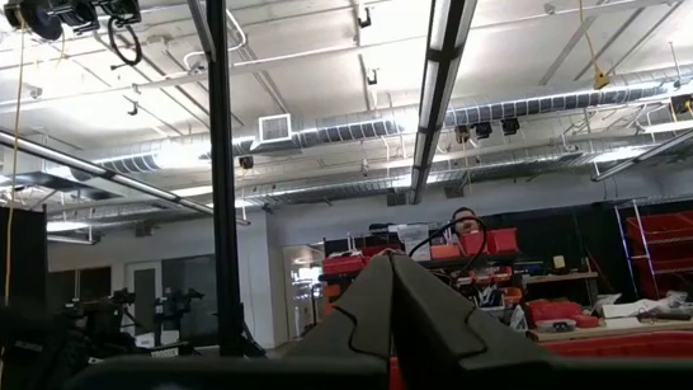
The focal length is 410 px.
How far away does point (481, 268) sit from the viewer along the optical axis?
223.7 centimetres

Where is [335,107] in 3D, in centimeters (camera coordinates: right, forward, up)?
(-9.9, 375.2, 79.6)

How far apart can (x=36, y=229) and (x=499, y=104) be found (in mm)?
3418

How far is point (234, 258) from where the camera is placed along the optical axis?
0.81 m

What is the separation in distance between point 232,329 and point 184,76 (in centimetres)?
270.8

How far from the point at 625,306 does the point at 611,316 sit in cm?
13.3

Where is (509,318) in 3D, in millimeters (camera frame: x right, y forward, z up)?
(852, 2120, -644)

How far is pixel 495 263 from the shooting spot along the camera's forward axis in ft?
7.32

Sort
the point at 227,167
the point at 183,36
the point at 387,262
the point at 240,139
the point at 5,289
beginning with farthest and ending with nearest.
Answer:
the point at 240,139
the point at 183,36
the point at 5,289
the point at 227,167
the point at 387,262

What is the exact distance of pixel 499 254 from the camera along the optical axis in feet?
7.18

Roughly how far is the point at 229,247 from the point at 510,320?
1786 millimetres

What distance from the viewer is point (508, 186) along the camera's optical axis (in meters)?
4.85

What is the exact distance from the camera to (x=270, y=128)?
3.59 meters

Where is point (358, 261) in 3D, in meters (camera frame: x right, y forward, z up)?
(0.077, 2.645, -0.427)

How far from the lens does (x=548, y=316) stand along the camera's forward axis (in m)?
2.21

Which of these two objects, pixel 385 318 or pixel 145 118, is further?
pixel 145 118

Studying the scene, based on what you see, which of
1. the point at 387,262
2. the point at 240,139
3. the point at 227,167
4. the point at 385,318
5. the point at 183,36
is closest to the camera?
the point at 385,318

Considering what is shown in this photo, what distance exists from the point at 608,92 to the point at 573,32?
0.73 metres

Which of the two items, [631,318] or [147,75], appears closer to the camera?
[631,318]

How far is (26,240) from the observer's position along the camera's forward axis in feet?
7.36

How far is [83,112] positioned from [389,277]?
4087mm

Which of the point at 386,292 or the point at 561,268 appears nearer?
the point at 386,292

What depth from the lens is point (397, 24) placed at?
112.23 inches
